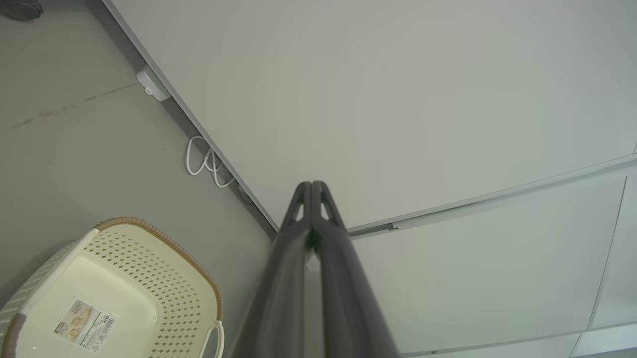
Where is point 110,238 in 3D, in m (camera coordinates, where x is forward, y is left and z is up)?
(0.387, 0.346, -0.111)

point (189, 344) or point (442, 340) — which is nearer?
point (189, 344)

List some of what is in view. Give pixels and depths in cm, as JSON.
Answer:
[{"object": "basket", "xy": [120, 293], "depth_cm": 43.5}]

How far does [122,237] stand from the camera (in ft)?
1.27

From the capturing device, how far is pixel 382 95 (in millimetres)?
625

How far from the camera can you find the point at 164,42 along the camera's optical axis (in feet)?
1.89

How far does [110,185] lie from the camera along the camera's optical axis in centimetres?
49.5

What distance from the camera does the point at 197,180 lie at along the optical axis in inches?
28.67

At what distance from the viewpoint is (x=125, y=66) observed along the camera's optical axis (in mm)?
610

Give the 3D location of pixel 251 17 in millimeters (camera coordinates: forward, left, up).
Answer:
(539, 155, 351)

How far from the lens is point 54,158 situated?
0.41m

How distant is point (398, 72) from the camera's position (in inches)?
23.31

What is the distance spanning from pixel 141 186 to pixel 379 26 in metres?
0.66

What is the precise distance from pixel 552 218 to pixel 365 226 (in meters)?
0.64

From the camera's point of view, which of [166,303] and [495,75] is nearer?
[166,303]

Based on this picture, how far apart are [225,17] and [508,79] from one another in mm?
693

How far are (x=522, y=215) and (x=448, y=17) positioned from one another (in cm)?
70.3

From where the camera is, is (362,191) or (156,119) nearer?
(156,119)
